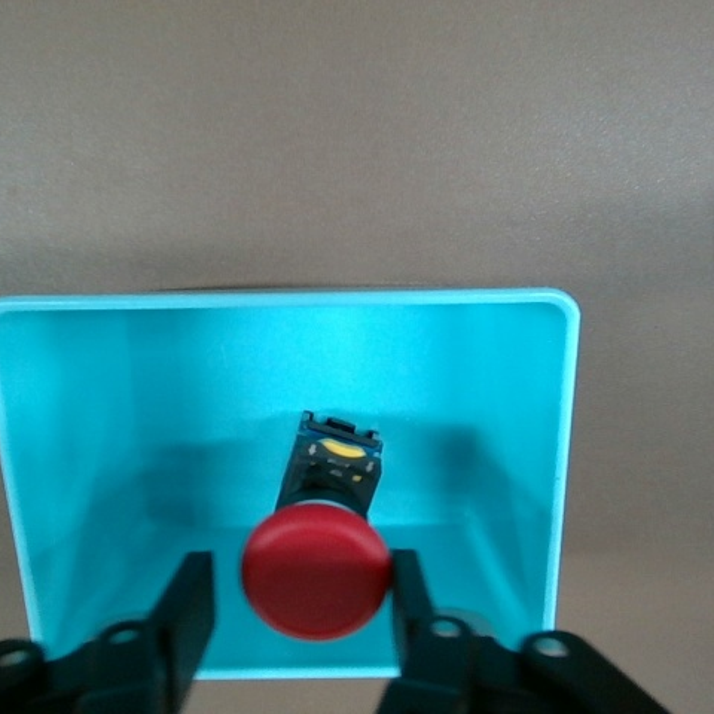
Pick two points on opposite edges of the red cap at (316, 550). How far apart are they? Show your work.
Actual size ≈ 3.9 cm
Opposite edges: (316, 503), (316, 638)
Apparent size = 638 − 503 = 135 px
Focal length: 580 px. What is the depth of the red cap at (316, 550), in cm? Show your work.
Depth = focal length × actual size / apparent size = 580 × 3.9 / 135 = 16.8 cm
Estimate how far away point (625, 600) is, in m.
0.24
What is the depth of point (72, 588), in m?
0.17
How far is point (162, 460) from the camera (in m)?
0.23
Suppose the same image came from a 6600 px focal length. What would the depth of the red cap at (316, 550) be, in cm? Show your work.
Depth = focal length × actual size / apparent size = 6600 × 3.9 / 135 = 190.7 cm
